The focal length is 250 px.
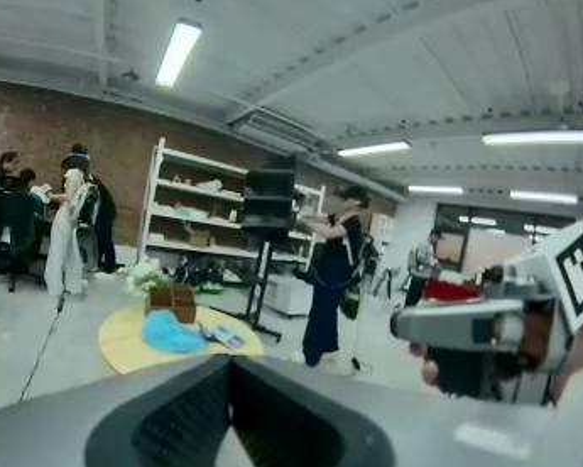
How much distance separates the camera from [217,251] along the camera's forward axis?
367.7cm

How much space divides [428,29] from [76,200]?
327.3 centimetres

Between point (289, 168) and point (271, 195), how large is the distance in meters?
0.389

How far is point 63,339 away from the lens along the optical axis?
134.3 cm

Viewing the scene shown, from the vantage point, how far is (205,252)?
3857 millimetres

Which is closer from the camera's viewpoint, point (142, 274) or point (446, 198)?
point (142, 274)

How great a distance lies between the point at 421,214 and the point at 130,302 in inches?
249.59

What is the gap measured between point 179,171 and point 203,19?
2.335 m

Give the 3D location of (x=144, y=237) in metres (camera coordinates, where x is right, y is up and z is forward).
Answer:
(-1.937, -0.063, 3.007)

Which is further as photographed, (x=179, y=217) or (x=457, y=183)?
(x=457, y=183)

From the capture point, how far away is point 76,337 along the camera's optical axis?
1.441 meters

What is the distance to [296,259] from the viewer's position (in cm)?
459.8

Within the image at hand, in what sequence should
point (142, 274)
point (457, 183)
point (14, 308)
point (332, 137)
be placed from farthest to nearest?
point (457, 183) > point (332, 137) > point (14, 308) > point (142, 274)

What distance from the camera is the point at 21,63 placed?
1868 mm

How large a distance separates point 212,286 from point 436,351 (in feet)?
11.558

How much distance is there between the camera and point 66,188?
5.900 ft

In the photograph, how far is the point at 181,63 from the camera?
6.467 feet

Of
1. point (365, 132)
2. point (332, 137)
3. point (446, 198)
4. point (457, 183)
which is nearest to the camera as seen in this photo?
point (365, 132)

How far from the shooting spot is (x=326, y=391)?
2.90 inches

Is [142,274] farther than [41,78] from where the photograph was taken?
No

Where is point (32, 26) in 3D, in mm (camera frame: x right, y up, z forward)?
(-2616, 2335, 1346)

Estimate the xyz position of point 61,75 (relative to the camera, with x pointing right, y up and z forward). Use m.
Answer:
(-3.129, 2.337, 2.310)

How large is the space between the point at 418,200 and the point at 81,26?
7109 millimetres
